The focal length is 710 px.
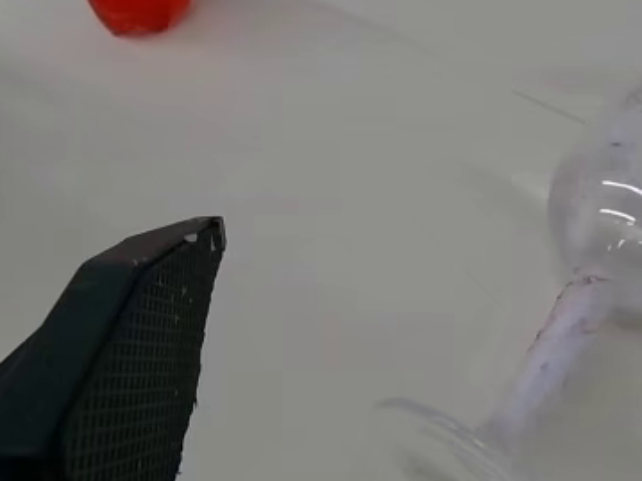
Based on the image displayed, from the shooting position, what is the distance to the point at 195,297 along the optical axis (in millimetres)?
94

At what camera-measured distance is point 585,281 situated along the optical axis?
25.8 cm

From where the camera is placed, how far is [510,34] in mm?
368

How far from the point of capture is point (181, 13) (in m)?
0.41

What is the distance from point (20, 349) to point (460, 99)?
0.30 meters

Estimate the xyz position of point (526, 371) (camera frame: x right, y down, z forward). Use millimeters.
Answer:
(71, 45, 243)

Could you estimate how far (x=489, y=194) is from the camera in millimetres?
300

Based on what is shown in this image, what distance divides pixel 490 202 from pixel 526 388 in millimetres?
88

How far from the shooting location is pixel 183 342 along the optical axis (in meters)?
0.09

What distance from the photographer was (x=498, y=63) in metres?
0.35

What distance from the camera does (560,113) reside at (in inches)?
12.78

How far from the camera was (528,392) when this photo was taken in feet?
0.78

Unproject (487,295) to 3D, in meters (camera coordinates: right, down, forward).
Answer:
(0.064, 0.021, 0.267)

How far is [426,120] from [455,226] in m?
0.07

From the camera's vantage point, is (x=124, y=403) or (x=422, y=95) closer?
(x=124, y=403)

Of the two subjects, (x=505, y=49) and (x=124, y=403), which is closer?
(x=124, y=403)

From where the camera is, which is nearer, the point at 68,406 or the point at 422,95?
the point at 68,406

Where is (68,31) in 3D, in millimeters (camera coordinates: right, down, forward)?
(-150, -125, 425)

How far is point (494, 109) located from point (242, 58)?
0.14 metres

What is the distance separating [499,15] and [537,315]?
0.20 metres

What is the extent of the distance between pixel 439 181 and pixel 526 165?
0.04 metres
